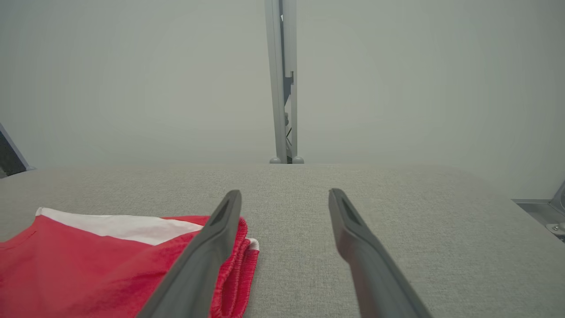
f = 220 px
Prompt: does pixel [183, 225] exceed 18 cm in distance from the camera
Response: yes

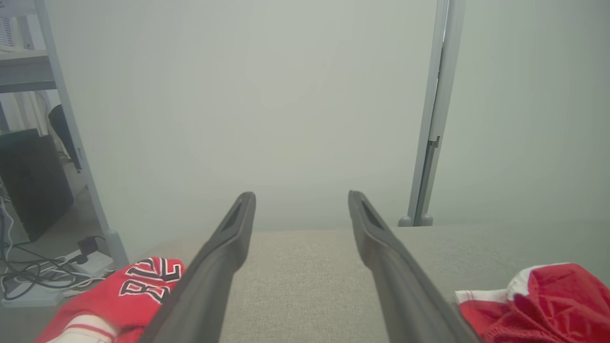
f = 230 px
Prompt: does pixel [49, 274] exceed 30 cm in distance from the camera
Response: yes

